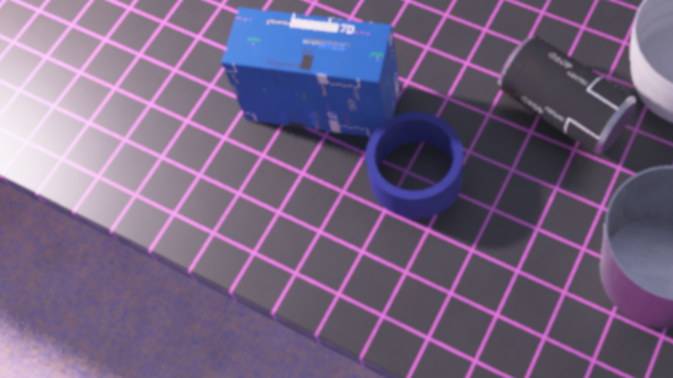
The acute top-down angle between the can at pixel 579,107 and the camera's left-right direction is 42°.
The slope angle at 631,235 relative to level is 0°.
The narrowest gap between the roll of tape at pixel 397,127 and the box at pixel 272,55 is 5 mm.
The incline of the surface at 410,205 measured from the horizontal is 89°.
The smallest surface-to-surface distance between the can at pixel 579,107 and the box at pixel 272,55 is 104 mm.
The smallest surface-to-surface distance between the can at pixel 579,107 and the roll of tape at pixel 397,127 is 72 mm.
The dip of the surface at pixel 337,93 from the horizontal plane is 90°.
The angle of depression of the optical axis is 65°.
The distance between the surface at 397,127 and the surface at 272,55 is 141 mm.
